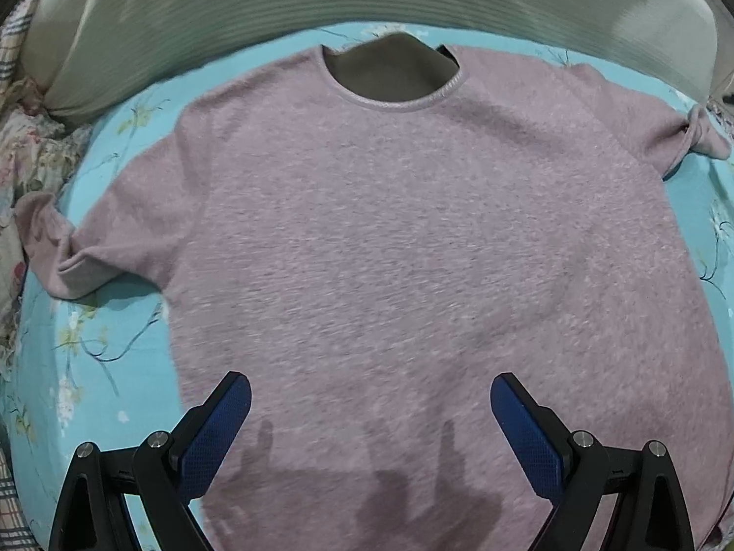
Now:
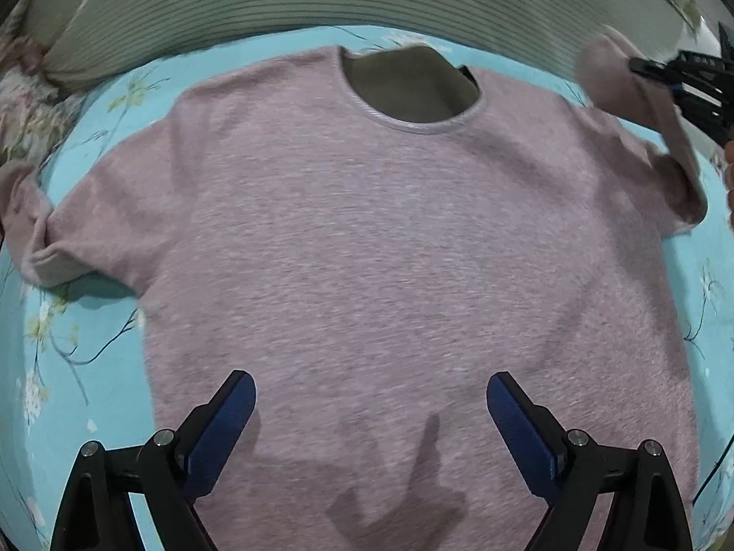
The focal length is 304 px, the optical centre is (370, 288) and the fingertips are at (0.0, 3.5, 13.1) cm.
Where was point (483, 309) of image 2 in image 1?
[485, 260]
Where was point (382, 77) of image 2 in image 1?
[364, 67]
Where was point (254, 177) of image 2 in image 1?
[258, 170]
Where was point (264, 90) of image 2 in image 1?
[258, 95]
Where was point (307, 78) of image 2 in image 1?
[296, 78]
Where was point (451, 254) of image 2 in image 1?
[448, 214]
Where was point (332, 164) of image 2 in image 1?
[328, 149]
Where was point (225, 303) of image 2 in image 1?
[240, 281]
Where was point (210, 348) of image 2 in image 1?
[229, 322]
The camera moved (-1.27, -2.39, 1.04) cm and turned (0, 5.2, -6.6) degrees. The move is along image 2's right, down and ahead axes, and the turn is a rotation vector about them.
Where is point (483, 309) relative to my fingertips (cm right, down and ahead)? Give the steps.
Match in image 1: (485, 260)
Lens distortion: small
With the camera's turn undone = (485, 260) rotated by (0, -5.2, 6.6) degrees = (457, 272)
Shift in y = 272 − 309 = -37 px
Pixels from centre = 272 − 288 = -16 px
Depth = (focal length × move down − pixels from centre × move ahead) ÷ shift = (304 × (-2.39) − (-16) × 1.04) ÷ (-37) = (-726.56 − (-16.64)) ÷ (-37) = -709.92 ÷ (-37) = 19.2 cm
Right of the camera ≈ 7.5 cm
Down from the camera ≈ 1.4 cm
Offset = (right, down, depth) − fingertips = (7.5, 1.4, 19.2) − (0.0, 3.5, 13.1) = (7.5, -2.1, 6.1) cm
Between the fingers? no
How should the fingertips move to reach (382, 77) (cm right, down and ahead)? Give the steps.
Match in image 1: (364, 67)
Lens distortion: too large to triangulate
Depth by eye ≈ 23.5 cm
Right of the camera ≈ 1.1 cm
Down from the camera ≈ -19.7 cm
Offset = (right, down, depth) − fingertips = (1.1, -19.7, 23.5) − (0.0, 3.5, 13.1) = (1.1, -23.2, 10.4) cm
Between the fingers? no
